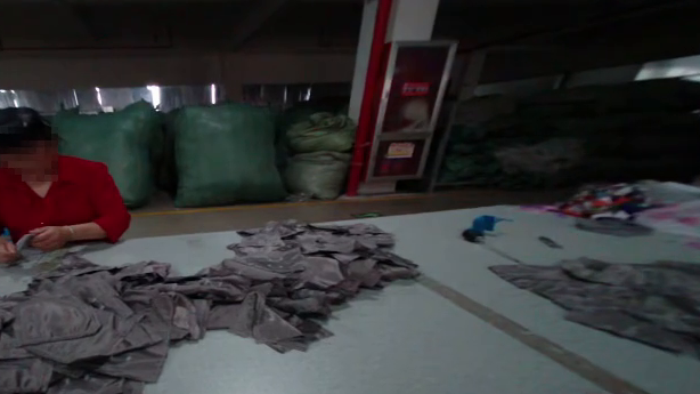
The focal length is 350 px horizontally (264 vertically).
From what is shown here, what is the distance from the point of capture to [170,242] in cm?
102.0

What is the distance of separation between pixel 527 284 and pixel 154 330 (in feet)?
2.849

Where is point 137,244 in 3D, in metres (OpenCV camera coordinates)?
(-0.642, 0.184, 0.963)

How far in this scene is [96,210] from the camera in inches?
36.98

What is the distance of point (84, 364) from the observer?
0.378 metres

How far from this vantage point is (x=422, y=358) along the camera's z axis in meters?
0.617

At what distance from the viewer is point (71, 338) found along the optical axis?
0.405m

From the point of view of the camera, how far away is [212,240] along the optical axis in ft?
3.545

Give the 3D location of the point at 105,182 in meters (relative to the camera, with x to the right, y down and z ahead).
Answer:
(-0.774, -0.094, 1.000)

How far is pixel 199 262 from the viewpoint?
893mm

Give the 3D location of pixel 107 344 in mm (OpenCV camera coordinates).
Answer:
(-359, 305, 428)

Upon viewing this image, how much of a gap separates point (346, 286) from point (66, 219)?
908mm

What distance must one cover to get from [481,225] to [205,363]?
1135 mm

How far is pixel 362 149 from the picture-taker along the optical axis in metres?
5.337

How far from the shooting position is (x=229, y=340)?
55.1 centimetres
